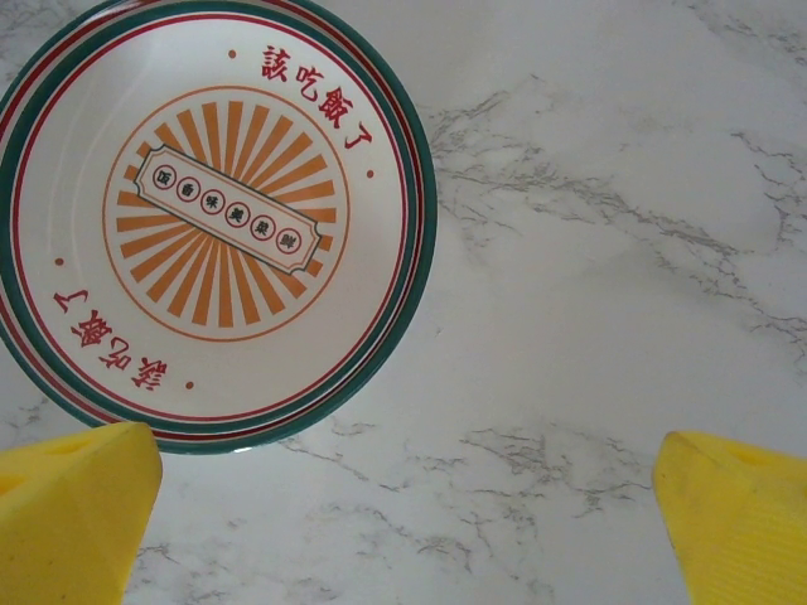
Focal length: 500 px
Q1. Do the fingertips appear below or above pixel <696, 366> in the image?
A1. Below

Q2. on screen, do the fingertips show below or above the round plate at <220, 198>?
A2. Below

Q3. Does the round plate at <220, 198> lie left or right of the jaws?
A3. Left

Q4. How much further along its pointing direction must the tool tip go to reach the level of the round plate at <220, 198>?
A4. 5.5 inches

